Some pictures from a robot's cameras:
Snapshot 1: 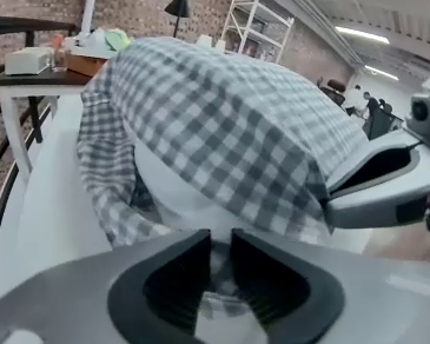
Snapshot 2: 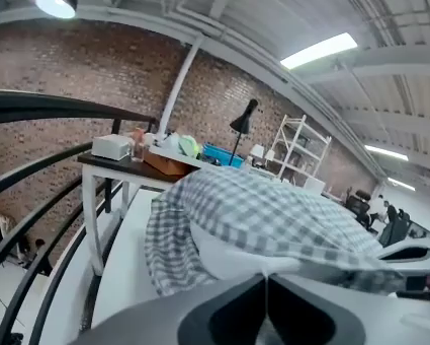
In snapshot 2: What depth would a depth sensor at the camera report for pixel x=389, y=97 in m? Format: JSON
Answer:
{"result_m": 1.50}
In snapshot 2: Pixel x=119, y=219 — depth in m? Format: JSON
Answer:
{"result_m": 1.39}
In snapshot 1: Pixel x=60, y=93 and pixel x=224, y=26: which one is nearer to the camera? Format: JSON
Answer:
{"result": "pixel x=60, y=93"}
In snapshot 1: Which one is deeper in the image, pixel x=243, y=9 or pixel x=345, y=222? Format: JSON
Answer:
{"result": "pixel x=243, y=9"}
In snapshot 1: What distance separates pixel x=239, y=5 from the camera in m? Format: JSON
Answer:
{"result_m": 2.13}
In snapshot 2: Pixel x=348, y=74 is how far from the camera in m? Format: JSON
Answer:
{"result_m": 1.52}
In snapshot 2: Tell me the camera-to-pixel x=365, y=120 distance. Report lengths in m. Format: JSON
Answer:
{"result_m": 2.30}
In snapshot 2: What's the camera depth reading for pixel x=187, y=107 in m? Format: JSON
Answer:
{"result_m": 2.74}
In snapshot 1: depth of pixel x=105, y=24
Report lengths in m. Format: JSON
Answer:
{"result_m": 1.69}
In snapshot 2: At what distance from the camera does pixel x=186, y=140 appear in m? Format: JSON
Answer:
{"result_m": 0.77}
